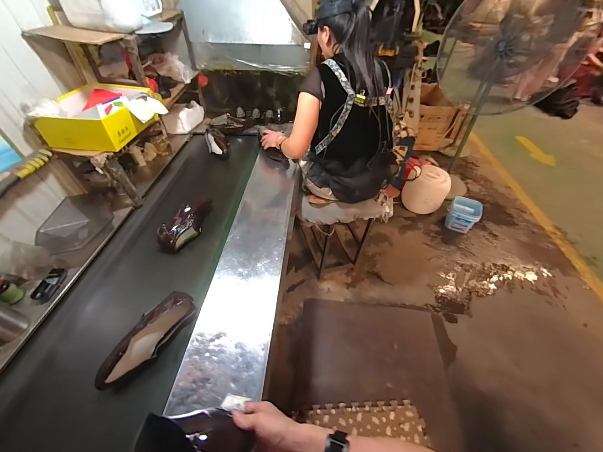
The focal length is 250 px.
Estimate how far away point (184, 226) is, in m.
1.16
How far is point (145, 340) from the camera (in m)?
0.71
